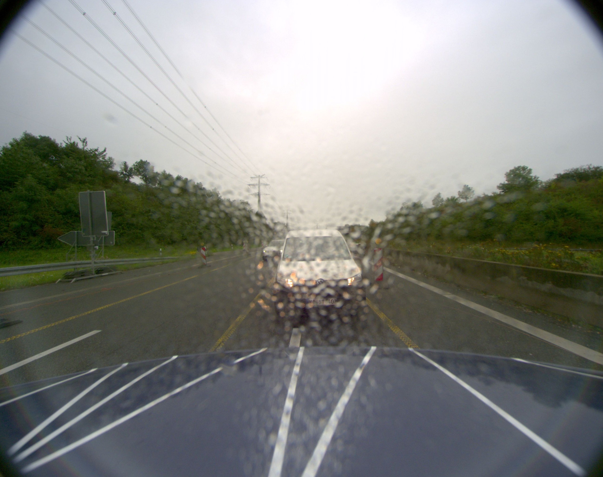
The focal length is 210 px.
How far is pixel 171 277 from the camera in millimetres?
9924

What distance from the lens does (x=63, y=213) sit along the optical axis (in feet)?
74.3

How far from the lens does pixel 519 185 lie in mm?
51063

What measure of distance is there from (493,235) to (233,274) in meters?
53.0

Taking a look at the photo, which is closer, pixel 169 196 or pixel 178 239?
pixel 178 239

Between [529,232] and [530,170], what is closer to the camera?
[529,232]

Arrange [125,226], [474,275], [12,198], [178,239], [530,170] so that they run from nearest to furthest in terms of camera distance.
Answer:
[474,275]
[12,198]
[125,226]
[178,239]
[530,170]

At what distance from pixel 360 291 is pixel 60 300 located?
28.9 ft

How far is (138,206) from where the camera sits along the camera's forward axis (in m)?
28.8

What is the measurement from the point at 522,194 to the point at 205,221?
6913cm

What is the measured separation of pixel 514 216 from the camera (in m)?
42.7

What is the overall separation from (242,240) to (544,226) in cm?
5759

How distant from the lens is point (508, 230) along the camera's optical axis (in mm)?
41041

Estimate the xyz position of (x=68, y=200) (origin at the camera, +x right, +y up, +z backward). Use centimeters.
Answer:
(-2582, 441, -2339)

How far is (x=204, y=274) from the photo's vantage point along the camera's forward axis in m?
10.7

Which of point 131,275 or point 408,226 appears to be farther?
point 408,226

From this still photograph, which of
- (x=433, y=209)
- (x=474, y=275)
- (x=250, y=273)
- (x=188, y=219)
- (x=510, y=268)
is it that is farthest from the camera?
(x=433, y=209)

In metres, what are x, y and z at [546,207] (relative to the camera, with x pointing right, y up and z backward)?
(44.46, 6.14, -38.66)

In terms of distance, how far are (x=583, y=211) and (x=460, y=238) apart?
57.4ft

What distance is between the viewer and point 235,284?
824cm

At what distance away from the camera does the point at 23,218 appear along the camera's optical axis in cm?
1978

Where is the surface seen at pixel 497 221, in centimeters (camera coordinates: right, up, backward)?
(3935, 390, -4273)

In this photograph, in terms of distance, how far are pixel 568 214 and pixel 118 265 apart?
205ft
